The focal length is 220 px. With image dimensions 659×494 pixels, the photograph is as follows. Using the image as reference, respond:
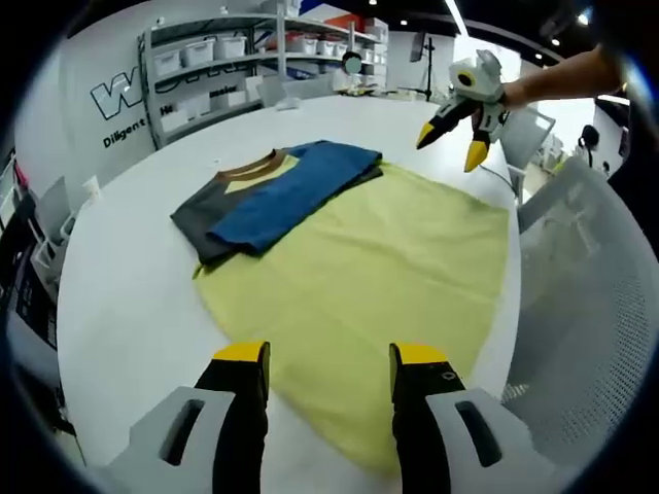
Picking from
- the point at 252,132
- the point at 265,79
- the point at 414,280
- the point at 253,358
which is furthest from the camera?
the point at 265,79

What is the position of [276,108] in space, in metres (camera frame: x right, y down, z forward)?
(-0.281, -0.679, 0.895)

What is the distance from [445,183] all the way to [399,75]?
519.6cm

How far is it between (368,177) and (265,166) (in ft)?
0.610

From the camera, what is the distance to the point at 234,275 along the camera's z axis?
198 mm

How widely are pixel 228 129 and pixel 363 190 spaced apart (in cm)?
70.4

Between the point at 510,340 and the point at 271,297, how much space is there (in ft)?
0.744

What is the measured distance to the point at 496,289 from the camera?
18.1 centimetres

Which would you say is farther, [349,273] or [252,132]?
[252,132]

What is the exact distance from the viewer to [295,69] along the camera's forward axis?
8.631ft

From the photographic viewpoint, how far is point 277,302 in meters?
0.180

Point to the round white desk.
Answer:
(134,298)

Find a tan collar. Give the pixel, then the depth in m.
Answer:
(250,169), 0.359 m

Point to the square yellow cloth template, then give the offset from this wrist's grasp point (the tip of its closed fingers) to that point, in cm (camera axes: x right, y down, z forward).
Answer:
[381, 278], offset (4.6, -2.1, 7.3)

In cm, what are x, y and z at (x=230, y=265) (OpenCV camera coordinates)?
(-10.6, 1.9, 20.6)

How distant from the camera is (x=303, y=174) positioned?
328mm

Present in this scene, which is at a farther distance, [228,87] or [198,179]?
[228,87]

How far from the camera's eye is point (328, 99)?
1184mm

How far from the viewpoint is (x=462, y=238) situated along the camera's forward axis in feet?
0.771

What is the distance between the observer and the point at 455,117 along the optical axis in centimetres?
26.4
